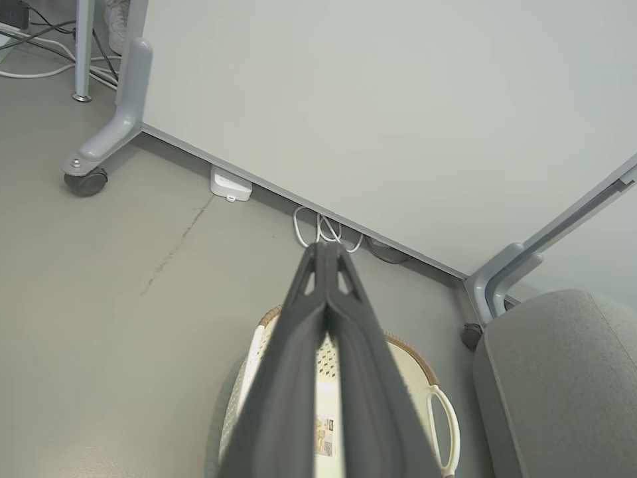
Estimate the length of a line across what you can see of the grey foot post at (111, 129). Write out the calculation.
Real span ≈ 25.3 cm
Edge pixels: (85, 176), (152, 56)
Span in the image = √((152 − 85)² + (176 − 56)²) = 137 px
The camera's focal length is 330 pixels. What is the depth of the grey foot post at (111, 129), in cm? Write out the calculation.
Depth = focal length × real span / span in the image = 330 × 25.3 / 137 = 60.9 cm
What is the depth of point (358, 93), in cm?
61.7
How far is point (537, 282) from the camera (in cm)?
92.5
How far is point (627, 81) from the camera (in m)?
0.568
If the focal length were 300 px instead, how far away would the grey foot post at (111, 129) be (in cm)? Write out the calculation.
Depth = focal length × real span / span in the image = 300 × 25.3 / 137 = 55.4 cm
